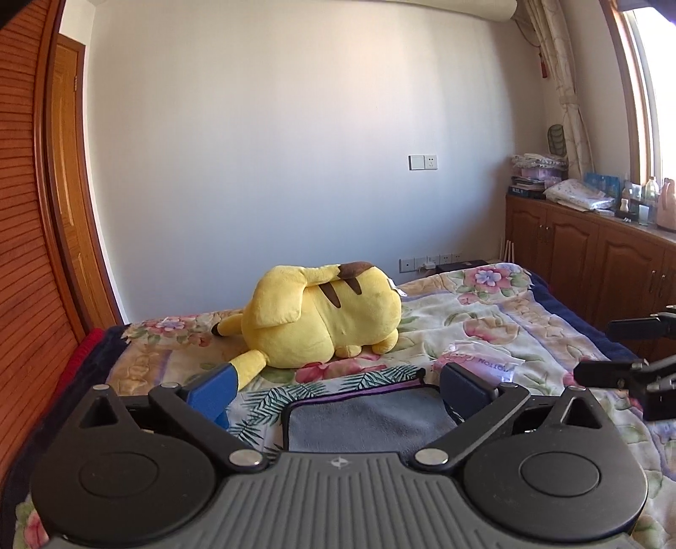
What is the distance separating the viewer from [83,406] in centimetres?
6.8

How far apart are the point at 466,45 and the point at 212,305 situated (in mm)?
2186

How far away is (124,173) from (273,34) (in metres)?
1.09

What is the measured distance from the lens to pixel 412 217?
66.86 inches

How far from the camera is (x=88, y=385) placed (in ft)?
1.78

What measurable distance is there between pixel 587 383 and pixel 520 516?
0.15 metres

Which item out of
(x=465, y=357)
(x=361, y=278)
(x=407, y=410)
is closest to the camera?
(x=407, y=410)

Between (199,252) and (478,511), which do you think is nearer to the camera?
(478,511)

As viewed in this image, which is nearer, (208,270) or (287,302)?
(287,302)

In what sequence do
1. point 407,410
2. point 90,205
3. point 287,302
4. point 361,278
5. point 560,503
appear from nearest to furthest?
point 560,503 → point 407,410 → point 287,302 → point 361,278 → point 90,205

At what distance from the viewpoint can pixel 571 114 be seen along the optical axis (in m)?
1.17

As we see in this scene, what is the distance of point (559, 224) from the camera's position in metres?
1.30

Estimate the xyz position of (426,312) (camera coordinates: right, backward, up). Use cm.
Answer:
(24.9, -90.1, -6.0)

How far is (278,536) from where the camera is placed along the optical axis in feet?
0.13

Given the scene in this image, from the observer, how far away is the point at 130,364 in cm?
65.5

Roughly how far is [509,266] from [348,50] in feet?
4.41

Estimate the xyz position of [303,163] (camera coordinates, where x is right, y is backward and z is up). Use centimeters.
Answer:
(-19.1, -150.5, 65.7)

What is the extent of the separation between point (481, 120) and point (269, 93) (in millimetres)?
1204

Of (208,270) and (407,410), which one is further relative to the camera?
(208,270)

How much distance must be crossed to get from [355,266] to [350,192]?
984 mm

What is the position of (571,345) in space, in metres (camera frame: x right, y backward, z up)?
(0.596, -0.645, -0.138)

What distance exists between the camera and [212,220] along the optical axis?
153.2 cm

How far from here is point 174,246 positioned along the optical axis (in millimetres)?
1544
